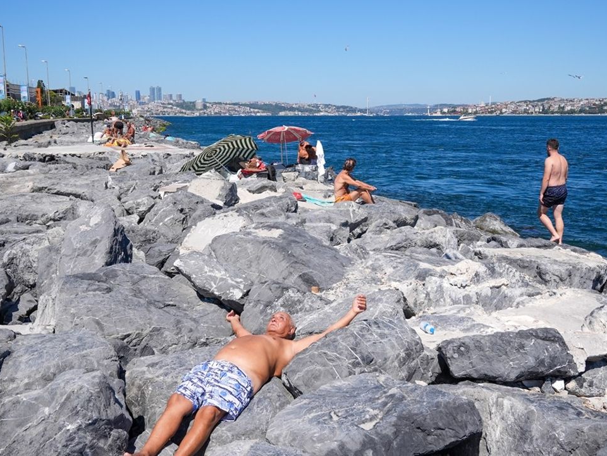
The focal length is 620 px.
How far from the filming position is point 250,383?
4247mm

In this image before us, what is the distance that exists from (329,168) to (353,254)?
1378cm

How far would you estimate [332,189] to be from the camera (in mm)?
15704

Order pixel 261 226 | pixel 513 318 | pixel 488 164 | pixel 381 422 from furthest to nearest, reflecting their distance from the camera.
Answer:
pixel 488 164 > pixel 261 226 > pixel 513 318 > pixel 381 422

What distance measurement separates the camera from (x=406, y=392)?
400 centimetres

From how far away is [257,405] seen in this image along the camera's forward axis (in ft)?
13.7

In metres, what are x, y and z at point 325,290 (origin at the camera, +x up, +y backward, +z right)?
(-0.64, -6.32, 0.22)

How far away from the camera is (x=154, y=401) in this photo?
14.5ft

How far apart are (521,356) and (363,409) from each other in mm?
1610

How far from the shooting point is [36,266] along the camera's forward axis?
24.1 ft

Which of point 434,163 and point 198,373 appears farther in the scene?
point 434,163

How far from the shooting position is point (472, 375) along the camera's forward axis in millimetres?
4725

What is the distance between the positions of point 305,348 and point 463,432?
1348 mm

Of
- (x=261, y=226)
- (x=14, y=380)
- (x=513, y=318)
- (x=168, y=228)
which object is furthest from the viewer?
(x=168, y=228)

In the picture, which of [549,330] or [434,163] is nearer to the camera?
[549,330]

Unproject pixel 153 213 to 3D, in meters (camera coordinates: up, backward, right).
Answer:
(0.22, -9.57, -2.30)

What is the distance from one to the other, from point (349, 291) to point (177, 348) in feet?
5.83

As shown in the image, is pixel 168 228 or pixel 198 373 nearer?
pixel 198 373

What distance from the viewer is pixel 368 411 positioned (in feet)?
12.5

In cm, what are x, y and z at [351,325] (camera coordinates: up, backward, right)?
(-75, -477, 37)

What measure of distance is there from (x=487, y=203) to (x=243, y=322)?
1541 centimetres

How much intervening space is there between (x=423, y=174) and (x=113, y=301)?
23754mm

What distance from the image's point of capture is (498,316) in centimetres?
565
